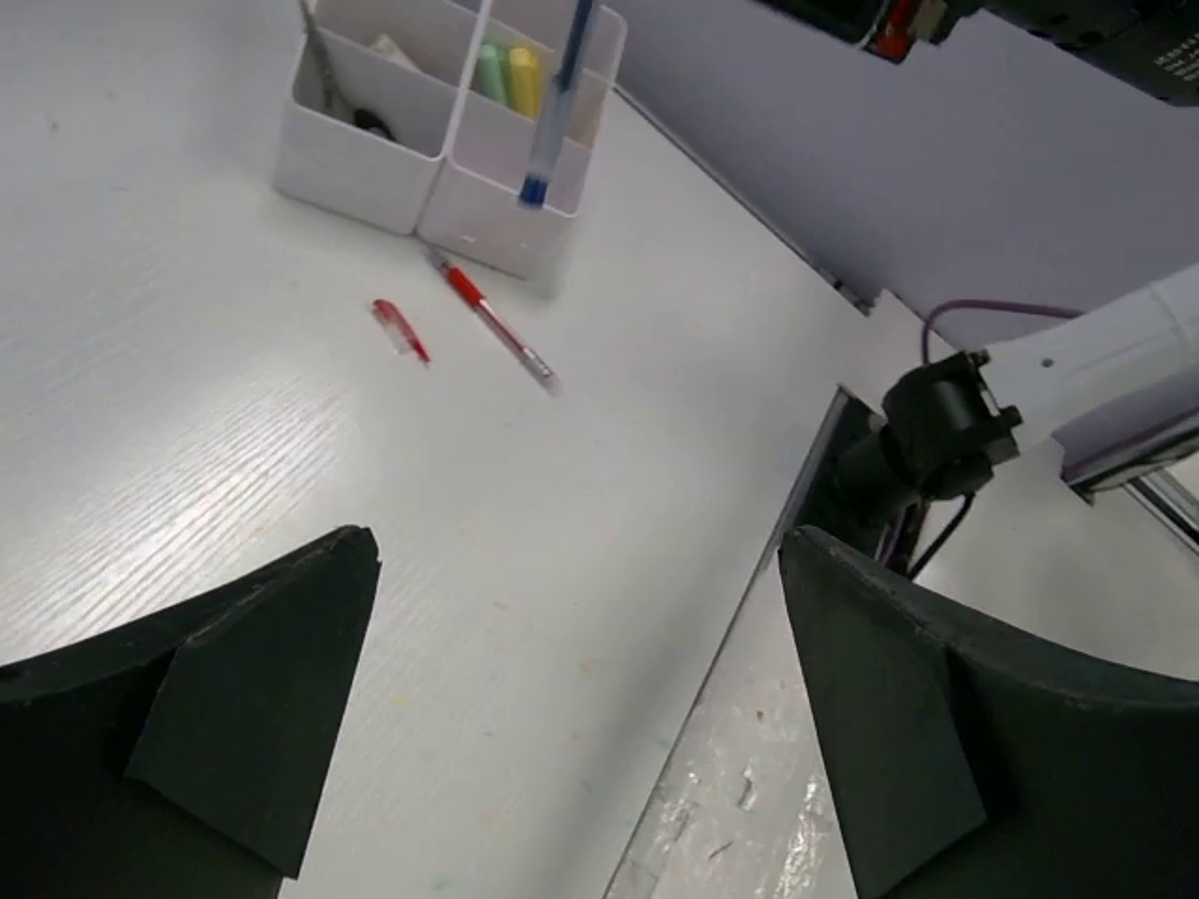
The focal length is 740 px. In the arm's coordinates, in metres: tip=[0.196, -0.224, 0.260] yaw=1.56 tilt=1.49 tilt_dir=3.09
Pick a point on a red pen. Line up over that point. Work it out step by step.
Red pen: at (452, 272)
Where the gripper would land: (352, 764)
Gap right in the image ≈ 0.006 m
Gap up in the image ≈ 0.314 m
Image right, in the arm's axes = (cos(yaw), sin(yaw)) = (cos(1.56), sin(1.56)) = (0.011, 1.000)
Image up, in the arm's axes = (-sin(yaw), cos(yaw)) = (-1.000, 0.011)
Move = gap right × image right + gap up × image up = 0.006 × (0.011, 1.000) + 0.314 × (-1.000, 0.011) = (-0.314, 0.009) m
New position = tip + move = (0.196, -0.224) + (-0.314, 0.009) = (-0.118, -0.215) m
Distance to move = √((-0.314)² + 0.009²) = 0.314 m
Lined up to begin with (within 0.02 m)? 0.314 ≥ 0.02, so no
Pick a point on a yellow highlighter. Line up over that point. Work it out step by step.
Yellow highlighter: at (521, 60)
Where the gripper would land: (352, 764)
Gap right in the image ≈ 0.009 m
Gap up in the image ≈ 0.412 m
Image right, in the arm's axes = (cos(yaw), sin(yaw)) = (cos(1.56), sin(1.56)) = (0.011, 1.000)
Image up, in the arm's axes = (-sin(yaw), cos(yaw)) = (-1.000, 0.011)
Move = gap right × image right + gap up × image up = 0.009 × (0.011, 1.000) + 0.412 × (-1.000, 0.011) = (-0.412, 0.014) m
New position = tip + move = (0.196, -0.224) + (-0.412, 0.014) = (-0.216, -0.210) m
Distance to move = √((-0.412)² + 0.014²) = 0.412 m
Lined up to begin with (within 0.02 m)? 0.412 ≥ 0.02, so no
